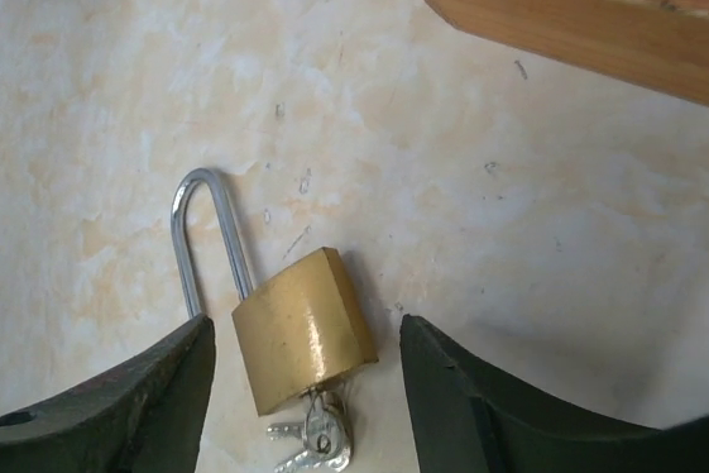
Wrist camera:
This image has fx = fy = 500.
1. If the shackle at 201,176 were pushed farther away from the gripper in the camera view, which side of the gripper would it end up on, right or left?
Left
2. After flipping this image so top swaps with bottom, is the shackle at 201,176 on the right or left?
Left
